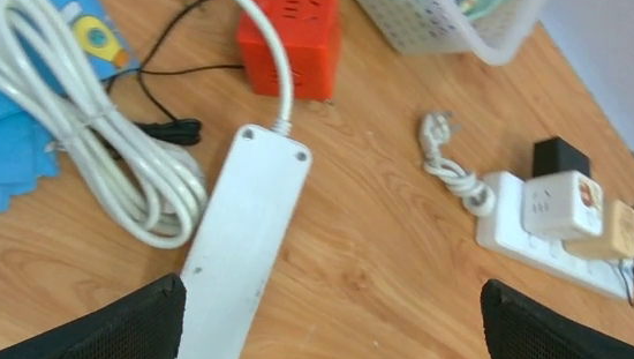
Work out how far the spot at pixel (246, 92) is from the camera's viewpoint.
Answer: Its depth is about 383 millimetres.
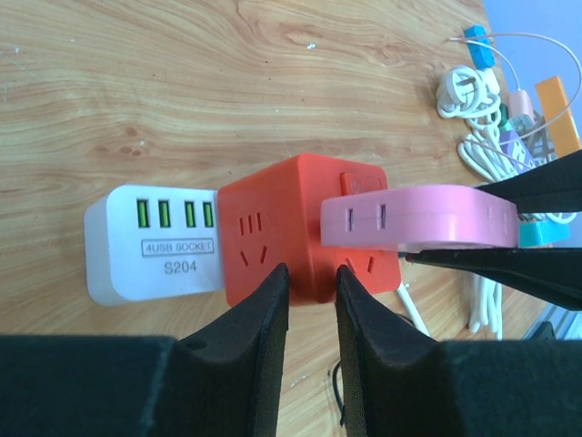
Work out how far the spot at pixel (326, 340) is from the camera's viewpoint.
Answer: Its depth is about 266 millimetres.
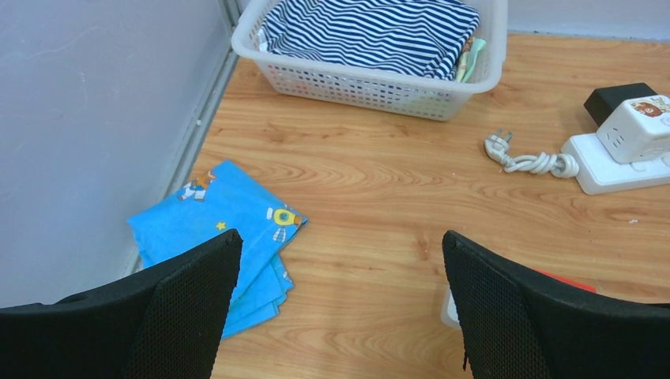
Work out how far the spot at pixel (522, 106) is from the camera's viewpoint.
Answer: Its depth is about 516 millimetres.
